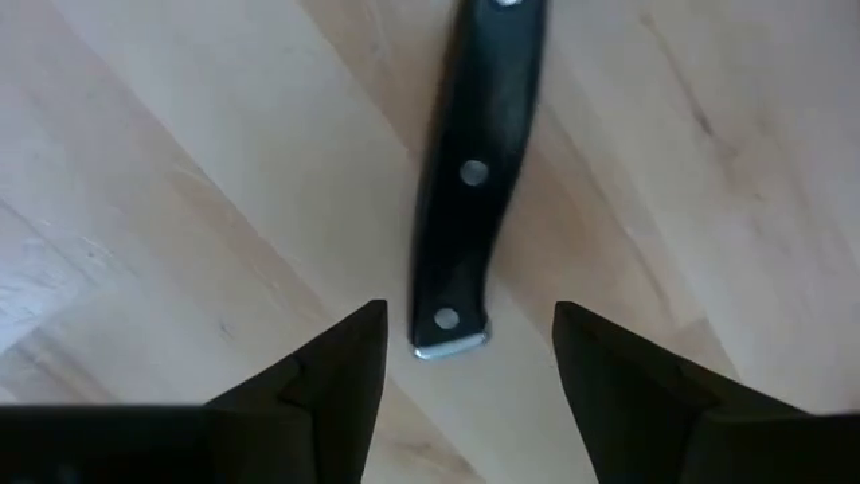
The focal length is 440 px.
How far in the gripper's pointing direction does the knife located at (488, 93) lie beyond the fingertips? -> Approximately 0.010 metres.
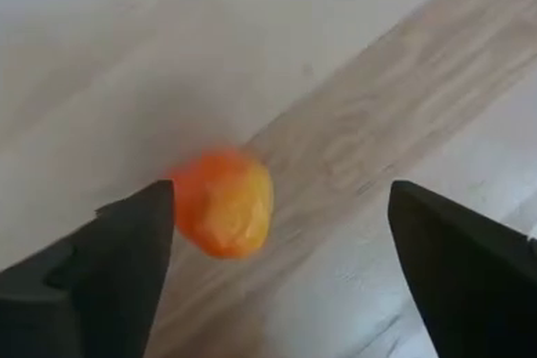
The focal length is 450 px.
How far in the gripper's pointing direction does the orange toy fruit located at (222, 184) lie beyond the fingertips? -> Approximately 0.009 metres.
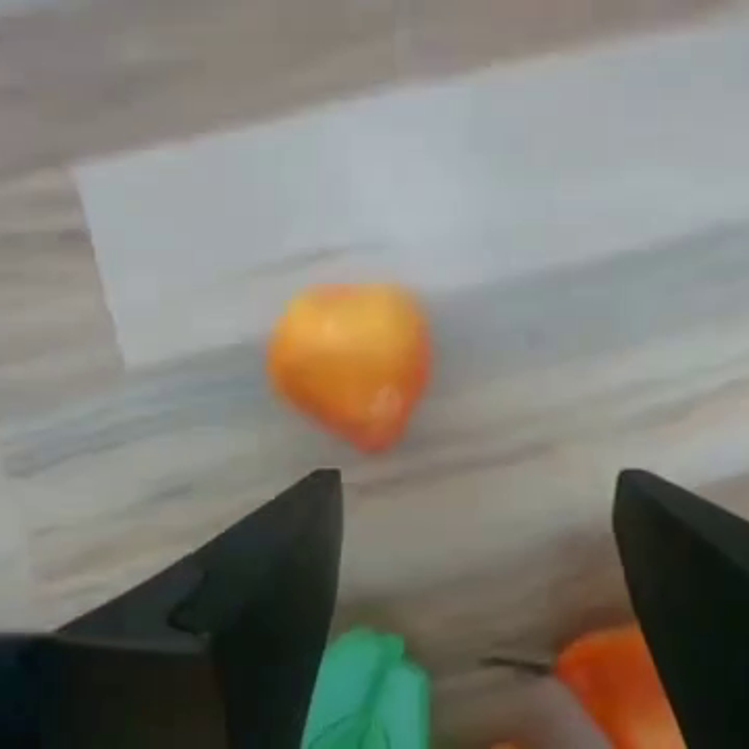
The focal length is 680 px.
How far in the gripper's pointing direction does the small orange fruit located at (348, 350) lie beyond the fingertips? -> Approximately 0.020 metres.
